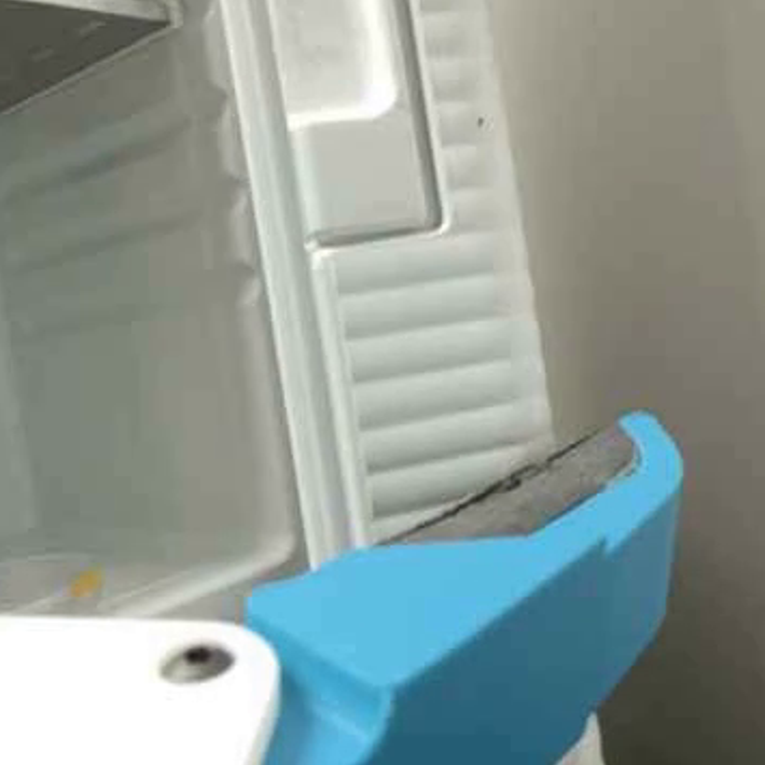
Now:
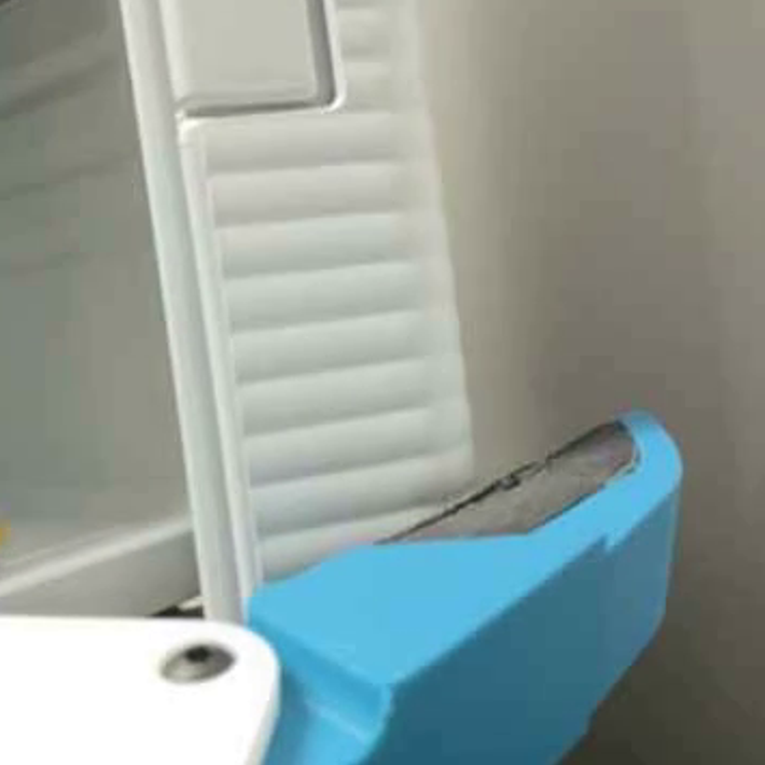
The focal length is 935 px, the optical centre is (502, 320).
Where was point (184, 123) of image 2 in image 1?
[317, 253]
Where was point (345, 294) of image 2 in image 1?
[456, 390]
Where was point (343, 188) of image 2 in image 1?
[452, 300]
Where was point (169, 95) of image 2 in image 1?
[300, 225]
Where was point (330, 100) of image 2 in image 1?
[438, 224]
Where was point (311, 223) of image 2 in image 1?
[425, 331]
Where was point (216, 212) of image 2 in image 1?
[346, 328]
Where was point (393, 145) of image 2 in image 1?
[492, 260]
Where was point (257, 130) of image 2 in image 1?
[379, 255]
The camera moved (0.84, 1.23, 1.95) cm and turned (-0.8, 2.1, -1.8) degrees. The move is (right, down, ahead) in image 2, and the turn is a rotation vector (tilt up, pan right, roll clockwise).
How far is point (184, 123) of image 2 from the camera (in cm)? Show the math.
Same point in image 1: (317, 253)
Lens distortion: small
Corrected for the turn = (317, 253) rotated by (0.8, -2.1, 1.8) degrees = (283, 233)
Parallax in y = 233 - 123 = 110 px
Pixels from centre = 233 - 320 = -87 px
Depth = (focal length * move down - pixels from centre * move ahead) / parallax = (935 * 1.23 - (-87) * 1.95) / 110 = (1150.05 - (-169.65)) / 110 = 1319.7 / 110 = 12.0 cm
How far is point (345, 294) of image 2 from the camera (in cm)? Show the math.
Same point in image 1: (456, 390)
Lens distortion: small
Corrected for the turn = (456, 390) rotated by (0.8, -2.1, 1.8) degrees = (420, 375)
Parallax in y = 375 - 294 = 81 px
Pixels from centre = 375 - 320 = 55 px
Depth = (focal length * move down - pixels from centre * move ahead) / parallax = (935 * 1.23 - 55 * 1.95) / 81 = (1150.05 - 107.25) / 81 = 1042.8 / 81 = 12.9 cm
